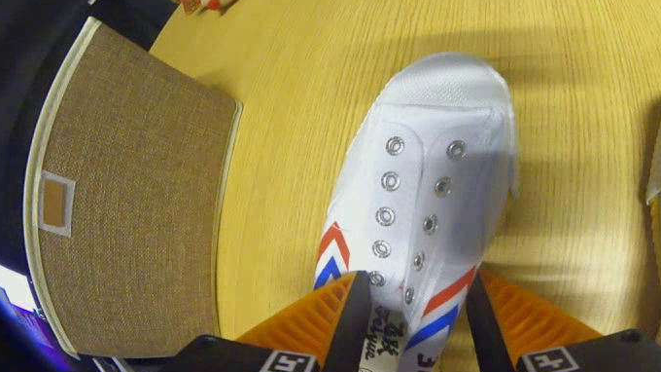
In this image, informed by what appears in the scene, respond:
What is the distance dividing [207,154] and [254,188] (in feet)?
0.19

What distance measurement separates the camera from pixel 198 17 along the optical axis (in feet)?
1.52

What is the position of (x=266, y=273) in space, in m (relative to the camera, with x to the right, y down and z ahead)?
(-0.053, 0.077, 0.239)

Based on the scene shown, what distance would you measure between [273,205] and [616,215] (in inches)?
8.99

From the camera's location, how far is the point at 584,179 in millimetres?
126

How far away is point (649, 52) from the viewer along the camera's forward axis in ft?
0.34

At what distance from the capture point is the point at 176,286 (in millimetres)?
236

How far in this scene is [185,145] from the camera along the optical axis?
24.8 centimetres

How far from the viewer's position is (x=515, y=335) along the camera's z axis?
0.260 feet

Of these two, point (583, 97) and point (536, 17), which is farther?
point (536, 17)

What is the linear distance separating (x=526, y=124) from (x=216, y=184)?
0.25 m

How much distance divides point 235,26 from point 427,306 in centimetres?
42.3

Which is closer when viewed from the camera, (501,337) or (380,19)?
(501,337)

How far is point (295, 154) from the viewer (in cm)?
24.5

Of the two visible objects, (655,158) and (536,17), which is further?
(536,17)

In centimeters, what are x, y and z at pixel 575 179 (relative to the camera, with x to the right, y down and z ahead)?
(12.5, 0.0, 12.9)

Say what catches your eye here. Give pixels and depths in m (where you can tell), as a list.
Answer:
- storage box (126, 215)
- counter (570, 12): 0.141 m

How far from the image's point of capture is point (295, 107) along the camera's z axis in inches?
10.17
